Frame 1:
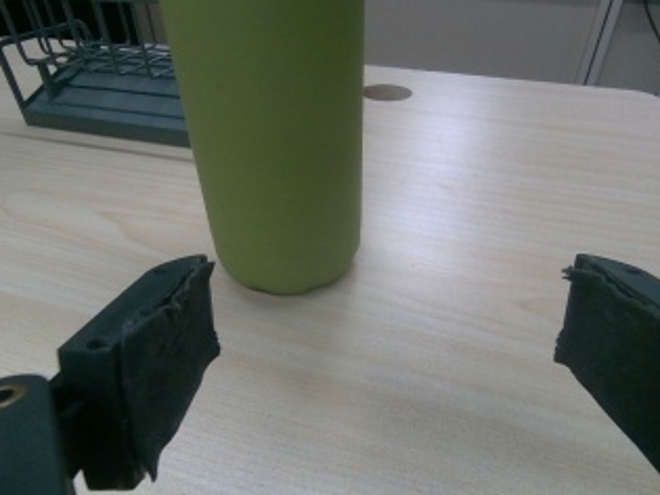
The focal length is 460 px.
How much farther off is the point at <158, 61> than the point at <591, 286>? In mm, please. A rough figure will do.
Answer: Approximately 295 millimeters
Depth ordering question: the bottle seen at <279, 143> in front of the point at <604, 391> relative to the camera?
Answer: No
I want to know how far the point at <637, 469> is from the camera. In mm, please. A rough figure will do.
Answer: Approximately 144 millimeters
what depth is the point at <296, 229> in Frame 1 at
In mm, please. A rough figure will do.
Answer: Approximately 190 millimeters
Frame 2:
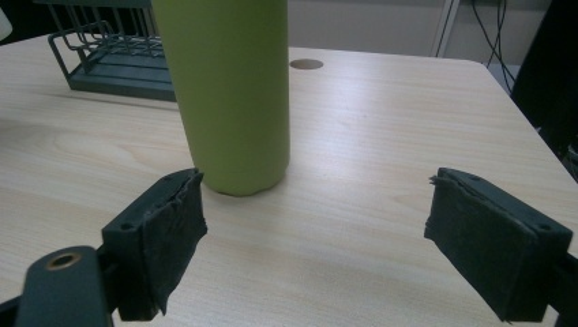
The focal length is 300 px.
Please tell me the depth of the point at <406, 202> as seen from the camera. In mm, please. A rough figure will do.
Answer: Approximately 205 millimeters
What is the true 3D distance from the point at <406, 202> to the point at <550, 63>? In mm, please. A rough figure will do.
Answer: Approximately 1313 millimeters
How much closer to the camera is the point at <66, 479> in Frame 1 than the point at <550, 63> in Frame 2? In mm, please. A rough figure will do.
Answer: 1043 millimeters
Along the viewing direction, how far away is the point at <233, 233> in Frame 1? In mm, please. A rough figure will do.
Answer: Approximately 198 millimeters
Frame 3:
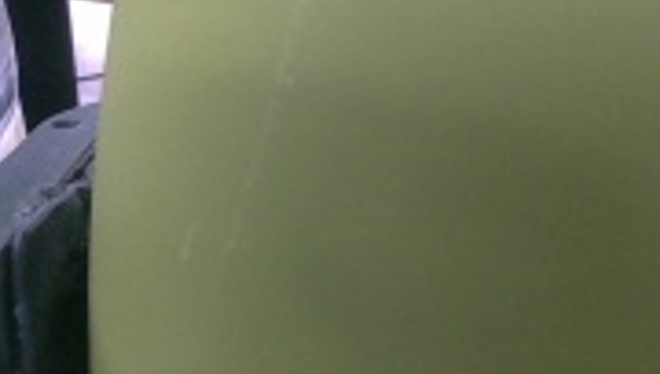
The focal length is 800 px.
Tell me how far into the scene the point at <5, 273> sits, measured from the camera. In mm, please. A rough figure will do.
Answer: Approximately 73 millimeters
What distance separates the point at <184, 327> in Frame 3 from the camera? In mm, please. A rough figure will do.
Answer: Approximately 65 millimeters
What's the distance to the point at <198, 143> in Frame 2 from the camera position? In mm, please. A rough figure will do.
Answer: Approximately 192 millimeters
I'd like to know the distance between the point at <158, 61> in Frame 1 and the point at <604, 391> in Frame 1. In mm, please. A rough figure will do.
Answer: Approximately 401 millimeters
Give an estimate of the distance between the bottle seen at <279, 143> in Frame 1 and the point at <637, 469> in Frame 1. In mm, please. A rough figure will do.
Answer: Approximately 163 millimeters
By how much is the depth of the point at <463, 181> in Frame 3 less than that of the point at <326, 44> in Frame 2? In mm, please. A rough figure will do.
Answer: 1514 millimeters
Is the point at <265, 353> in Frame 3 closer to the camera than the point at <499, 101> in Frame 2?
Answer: Yes
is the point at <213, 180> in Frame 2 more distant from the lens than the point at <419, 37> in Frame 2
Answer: No
